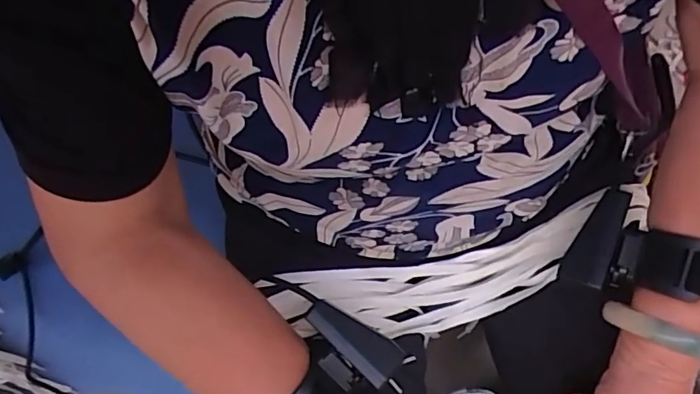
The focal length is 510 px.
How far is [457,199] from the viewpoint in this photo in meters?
0.354

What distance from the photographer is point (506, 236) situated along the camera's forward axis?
406 millimetres

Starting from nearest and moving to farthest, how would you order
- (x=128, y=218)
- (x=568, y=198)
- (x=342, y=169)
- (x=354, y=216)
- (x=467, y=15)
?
1. (x=467, y=15)
2. (x=128, y=218)
3. (x=342, y=169)
4. (x=354, y=216)
5. (x=568, y=198)

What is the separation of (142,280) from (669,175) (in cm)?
31.8

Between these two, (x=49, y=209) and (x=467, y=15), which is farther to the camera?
(x=49, y=209)

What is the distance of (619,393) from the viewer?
297 mm

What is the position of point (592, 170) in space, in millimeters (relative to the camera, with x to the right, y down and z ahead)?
(192, -21, 403)

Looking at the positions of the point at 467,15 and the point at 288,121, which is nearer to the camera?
the point at 467,15

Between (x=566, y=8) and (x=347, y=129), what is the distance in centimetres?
12.4

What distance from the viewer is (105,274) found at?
0.911ft

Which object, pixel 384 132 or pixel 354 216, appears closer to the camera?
pixel 384 132

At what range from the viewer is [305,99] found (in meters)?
0.260

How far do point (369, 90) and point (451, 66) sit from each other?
44 mm

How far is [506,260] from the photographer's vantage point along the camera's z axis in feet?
1.350

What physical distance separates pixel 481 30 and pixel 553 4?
35 millimetres

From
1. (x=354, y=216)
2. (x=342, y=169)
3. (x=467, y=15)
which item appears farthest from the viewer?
(x=354, y=216)

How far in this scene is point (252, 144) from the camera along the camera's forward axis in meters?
0.295

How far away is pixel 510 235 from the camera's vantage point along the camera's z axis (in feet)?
1.329

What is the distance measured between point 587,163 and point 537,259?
0.084 m

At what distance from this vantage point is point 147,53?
0.762 ft

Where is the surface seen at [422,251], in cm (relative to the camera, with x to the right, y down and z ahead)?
(5.7, 4.3, 39.9)

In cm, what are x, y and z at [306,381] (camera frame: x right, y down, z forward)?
(-2.6, 11.1, 30.9)

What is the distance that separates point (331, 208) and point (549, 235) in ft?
0.577
